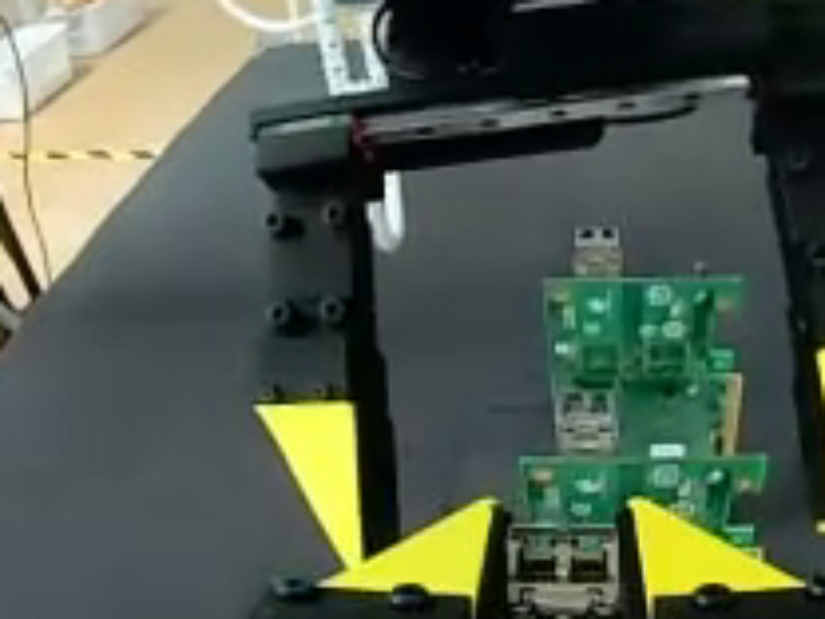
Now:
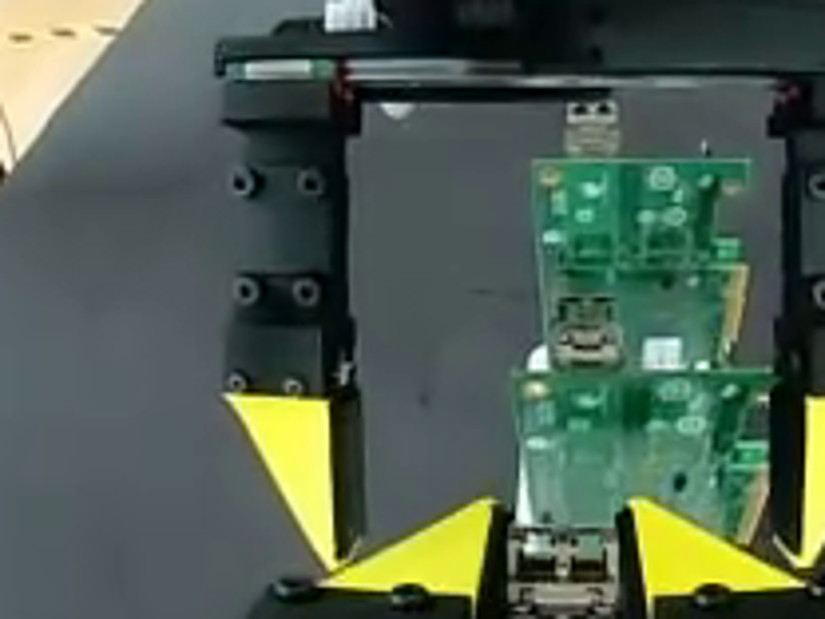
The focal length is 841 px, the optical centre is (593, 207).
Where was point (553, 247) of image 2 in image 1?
[563, 359]
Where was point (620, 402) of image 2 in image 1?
[618, 487]
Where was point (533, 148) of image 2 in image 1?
[544, 271]
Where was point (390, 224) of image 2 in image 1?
[419, 345]
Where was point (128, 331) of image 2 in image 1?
[168, 435]
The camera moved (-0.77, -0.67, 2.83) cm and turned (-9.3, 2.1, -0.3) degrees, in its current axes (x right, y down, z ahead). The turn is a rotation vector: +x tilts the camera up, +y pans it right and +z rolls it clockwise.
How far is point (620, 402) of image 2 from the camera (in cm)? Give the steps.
Match in image 1: (618, 487)
Lens distortion: too large to triangulate
Depth ≈ 19.9 cm
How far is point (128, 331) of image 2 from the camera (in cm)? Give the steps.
Match in image 1: (168, 435)
Lens distortion: too large to triangulate
Depth ≈ 38.3 cm
